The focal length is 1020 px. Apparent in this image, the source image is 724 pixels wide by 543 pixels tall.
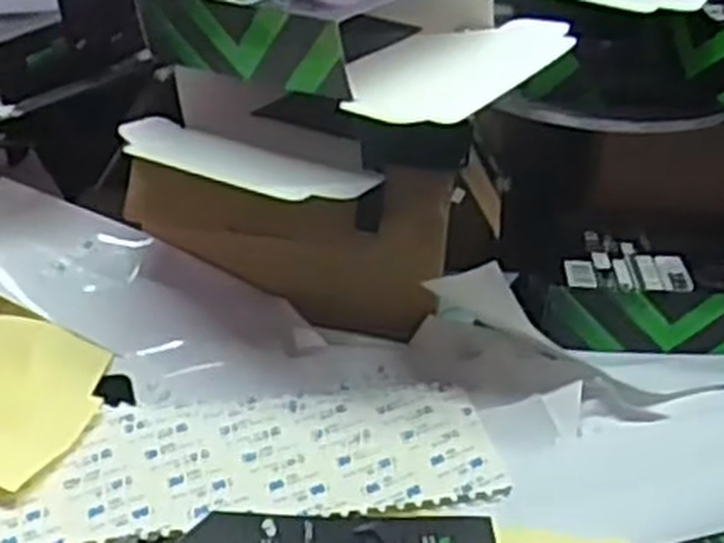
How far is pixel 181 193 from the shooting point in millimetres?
725

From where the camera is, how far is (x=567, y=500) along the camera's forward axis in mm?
644

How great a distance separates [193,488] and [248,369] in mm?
140

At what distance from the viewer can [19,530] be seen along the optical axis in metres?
0.57

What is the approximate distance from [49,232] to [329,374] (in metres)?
0.24

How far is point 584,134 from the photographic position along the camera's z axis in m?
0.88

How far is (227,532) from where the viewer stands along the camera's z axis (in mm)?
557

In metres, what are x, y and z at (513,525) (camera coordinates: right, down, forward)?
(0.094, 0.158, 0.632)

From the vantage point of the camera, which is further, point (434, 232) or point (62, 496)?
point (434, 232)

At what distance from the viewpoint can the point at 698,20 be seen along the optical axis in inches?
29.31

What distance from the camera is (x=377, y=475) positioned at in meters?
0.64

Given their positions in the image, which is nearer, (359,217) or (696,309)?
(359,217)

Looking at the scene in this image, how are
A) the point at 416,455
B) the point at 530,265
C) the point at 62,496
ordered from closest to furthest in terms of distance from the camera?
the point at 62,496 < the point at 416,455 < the point at 530,265

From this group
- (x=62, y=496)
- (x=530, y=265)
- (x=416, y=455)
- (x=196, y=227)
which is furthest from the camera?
(x=530, y=265)

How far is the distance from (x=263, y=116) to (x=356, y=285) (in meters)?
0.15

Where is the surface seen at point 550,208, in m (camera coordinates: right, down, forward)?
(0.165, -0.055, 0.894)

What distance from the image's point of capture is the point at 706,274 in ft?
2.59

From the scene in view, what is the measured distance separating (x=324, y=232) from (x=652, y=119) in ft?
1.00

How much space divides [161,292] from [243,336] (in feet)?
0.23

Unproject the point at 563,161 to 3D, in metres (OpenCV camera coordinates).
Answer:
(0.177, -0.096, 0.892)

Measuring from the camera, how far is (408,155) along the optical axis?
690 millimetres

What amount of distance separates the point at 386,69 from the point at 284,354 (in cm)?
22.7

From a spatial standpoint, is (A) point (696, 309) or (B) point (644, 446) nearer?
(B) point (644, 446)
